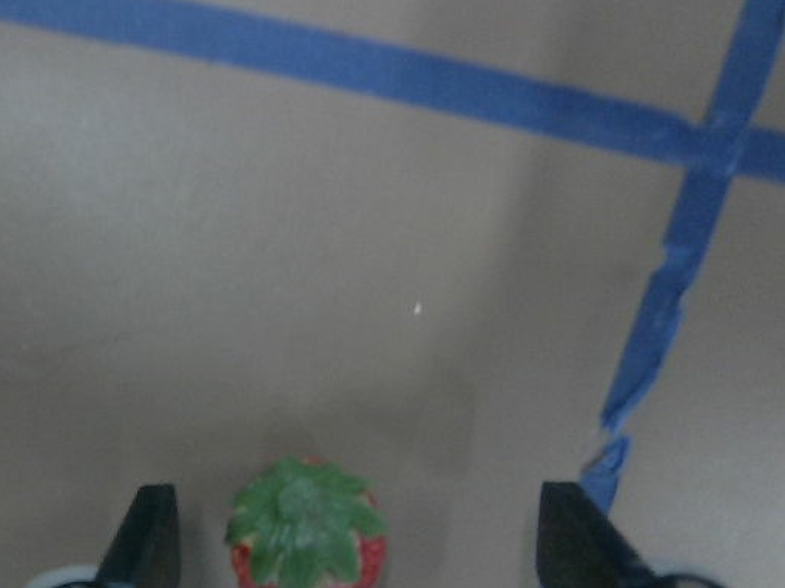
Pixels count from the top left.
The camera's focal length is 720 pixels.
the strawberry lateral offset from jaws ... 1.1 cm to the left
